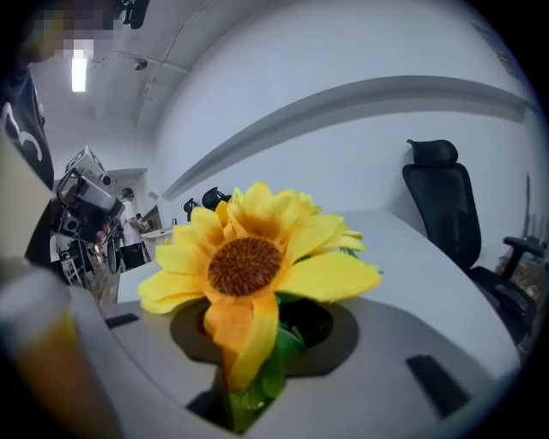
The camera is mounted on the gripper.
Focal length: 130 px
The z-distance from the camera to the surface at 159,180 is 2023 mm.
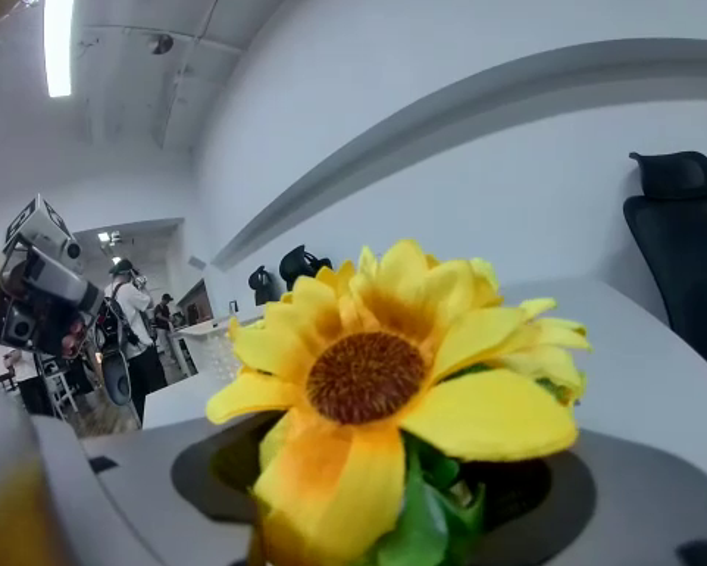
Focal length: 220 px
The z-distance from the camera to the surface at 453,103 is 661 mm.
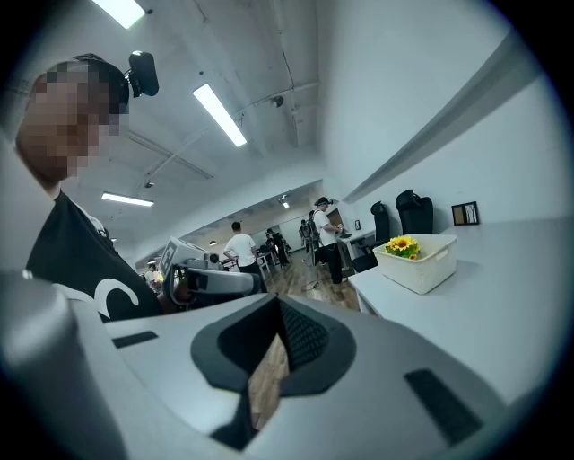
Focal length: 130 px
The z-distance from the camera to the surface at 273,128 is 2420 mm.
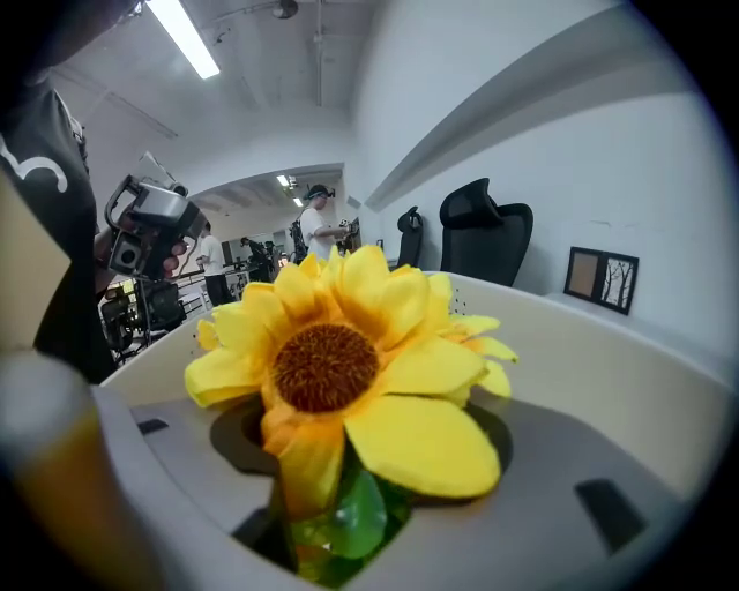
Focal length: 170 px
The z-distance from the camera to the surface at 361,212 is 2489 mm.
